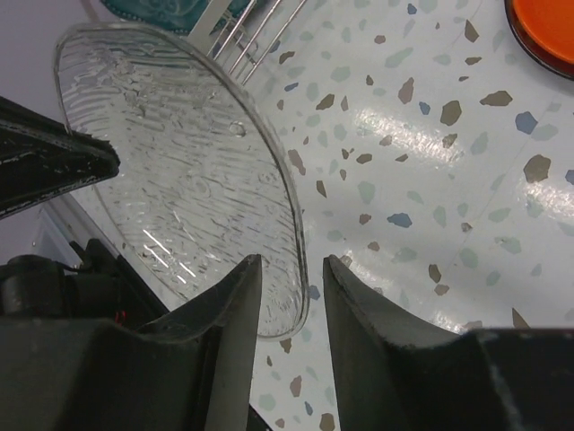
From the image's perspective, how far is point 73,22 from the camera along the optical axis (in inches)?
20.97

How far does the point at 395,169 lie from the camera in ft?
0.933

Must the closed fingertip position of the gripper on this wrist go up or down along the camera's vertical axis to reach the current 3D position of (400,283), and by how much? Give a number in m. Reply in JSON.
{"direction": "down", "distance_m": 0.031}

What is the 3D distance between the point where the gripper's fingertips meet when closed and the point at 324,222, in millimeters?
172

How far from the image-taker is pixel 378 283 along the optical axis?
0.940 feet

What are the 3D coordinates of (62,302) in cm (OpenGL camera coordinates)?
(-25.6, -8.9, -38.5)

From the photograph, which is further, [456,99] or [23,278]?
[23,278]

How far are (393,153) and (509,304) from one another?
0.138 metres

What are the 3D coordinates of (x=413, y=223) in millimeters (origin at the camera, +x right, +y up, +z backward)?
(93, -2, -274)

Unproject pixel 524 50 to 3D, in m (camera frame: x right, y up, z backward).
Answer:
(0.147, 0.109, -0.223)

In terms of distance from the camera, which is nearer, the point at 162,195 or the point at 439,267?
the point at 162,195

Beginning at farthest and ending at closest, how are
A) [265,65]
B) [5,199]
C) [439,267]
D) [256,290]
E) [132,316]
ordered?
[132,316], [265,65], [439,267], [5,199], [256,290]

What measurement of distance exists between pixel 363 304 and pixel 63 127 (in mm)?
174

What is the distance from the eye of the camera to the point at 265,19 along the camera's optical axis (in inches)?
14.50

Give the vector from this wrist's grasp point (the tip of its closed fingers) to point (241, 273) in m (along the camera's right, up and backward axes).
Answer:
(-0.016, 0.000, 0.032)

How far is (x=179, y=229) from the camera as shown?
7.51 inches

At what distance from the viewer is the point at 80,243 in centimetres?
55.8

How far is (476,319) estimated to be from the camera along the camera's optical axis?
0.804 feet

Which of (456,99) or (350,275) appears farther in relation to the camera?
(456,99)

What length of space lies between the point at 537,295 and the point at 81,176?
28.2 cm

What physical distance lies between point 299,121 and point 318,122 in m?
0.023

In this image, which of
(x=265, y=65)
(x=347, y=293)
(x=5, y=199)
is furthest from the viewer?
(x=265, y=65)

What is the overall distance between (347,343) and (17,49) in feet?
2.143

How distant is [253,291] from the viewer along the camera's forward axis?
0.119 meters

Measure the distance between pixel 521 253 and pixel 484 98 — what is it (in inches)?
4.41

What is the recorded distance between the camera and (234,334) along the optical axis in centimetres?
8.6

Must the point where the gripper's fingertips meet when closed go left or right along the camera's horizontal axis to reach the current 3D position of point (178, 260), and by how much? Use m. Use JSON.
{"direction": "left", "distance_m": 0.066}
